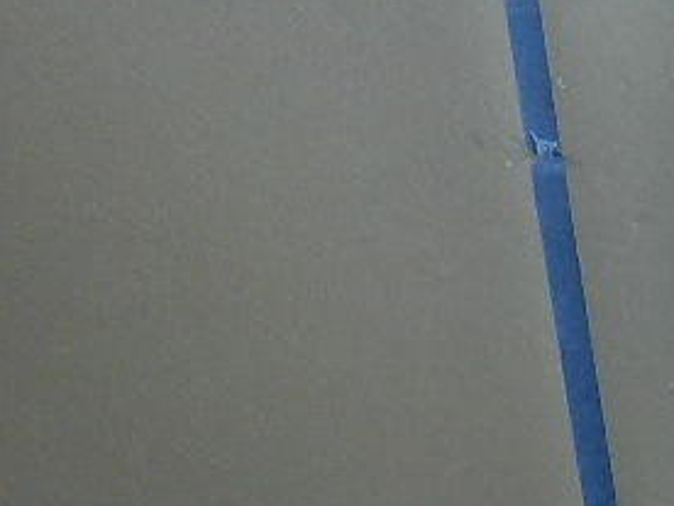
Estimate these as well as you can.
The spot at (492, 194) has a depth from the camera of 35.4 centimeters.
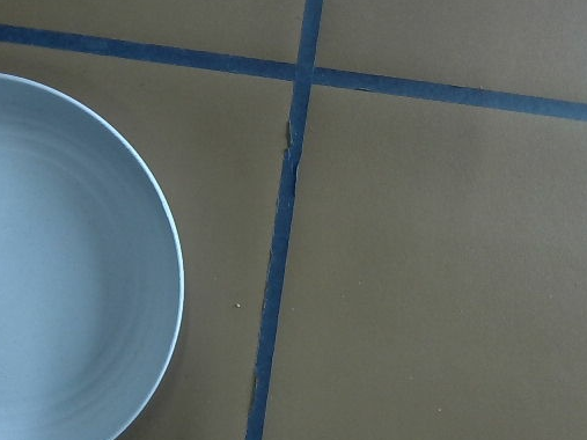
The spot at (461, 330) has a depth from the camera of 32.9 centimeters.
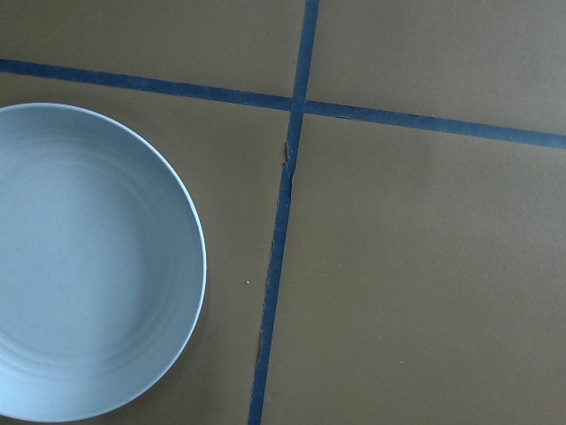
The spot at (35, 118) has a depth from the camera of 29.1 centimeters.
